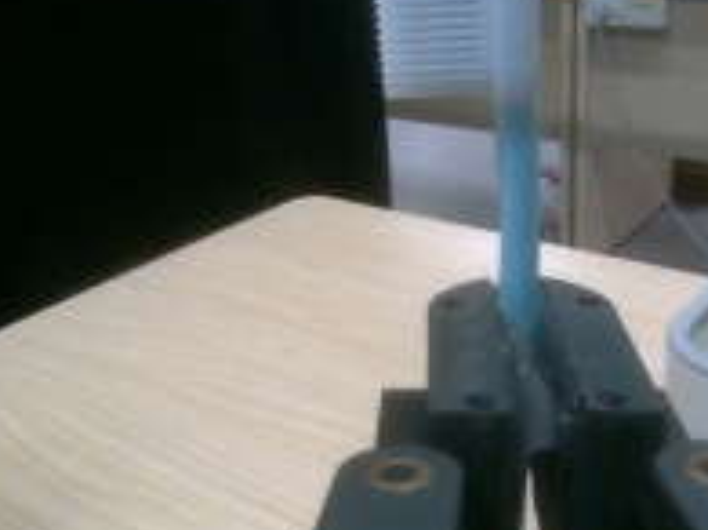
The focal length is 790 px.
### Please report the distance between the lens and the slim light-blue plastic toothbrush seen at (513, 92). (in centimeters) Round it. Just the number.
9

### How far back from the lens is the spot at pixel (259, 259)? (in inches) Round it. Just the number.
23

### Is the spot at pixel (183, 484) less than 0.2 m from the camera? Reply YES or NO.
NO

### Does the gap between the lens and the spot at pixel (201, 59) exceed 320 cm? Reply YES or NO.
NO

